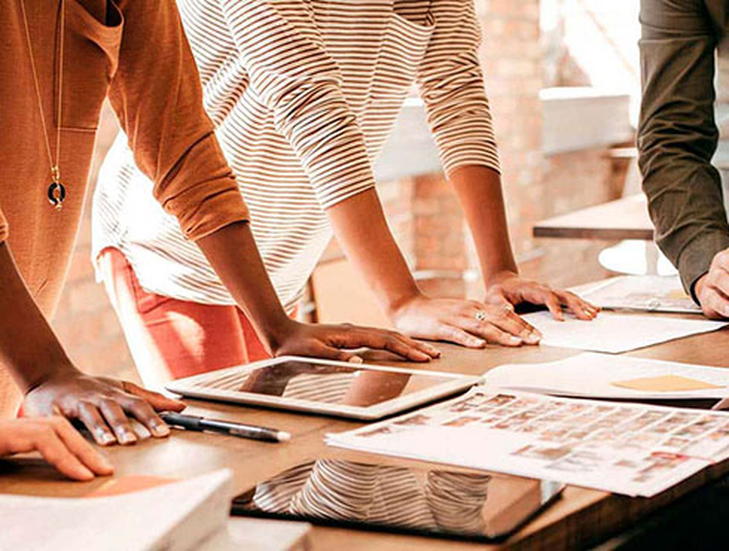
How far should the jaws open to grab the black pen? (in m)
0.01 m.
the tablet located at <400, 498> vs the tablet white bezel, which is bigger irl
The tablet white bezel.
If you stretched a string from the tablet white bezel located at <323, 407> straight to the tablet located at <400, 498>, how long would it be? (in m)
0.23 m.
